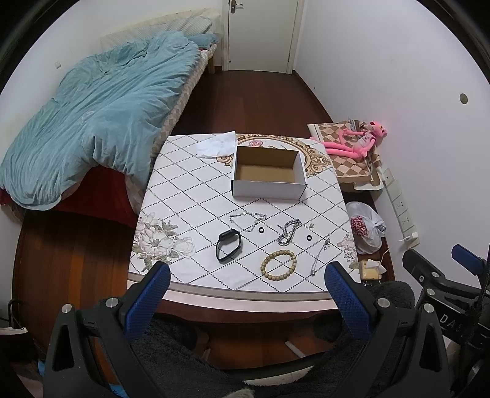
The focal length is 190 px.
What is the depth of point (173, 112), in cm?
69.7
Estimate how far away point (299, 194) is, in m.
0.471
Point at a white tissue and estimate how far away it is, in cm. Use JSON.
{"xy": [218, 145], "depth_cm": 57.1}
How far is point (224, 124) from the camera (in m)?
1.345
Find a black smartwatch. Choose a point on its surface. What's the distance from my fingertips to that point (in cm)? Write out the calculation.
Where the fingertips would meet: pixel (245, 257), depth ≈ 13.1 cm
Black smartwatch: pixel (230, 234), depth ≈ 41.7 cm
Ahead = object depth - fingertip depth = 41.7 - 13.1 = 28.6 cm
Right of the fingertips ≈ -3.5 cm
Down from the fingertips ≈ 2.4 cm
Total distance = √(ahead² + right² + down²) = √(28.6² + (-3.5)² + 2.4²) = 28.9 cm
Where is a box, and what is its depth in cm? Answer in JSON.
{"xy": [273, 173], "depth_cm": 53.3}
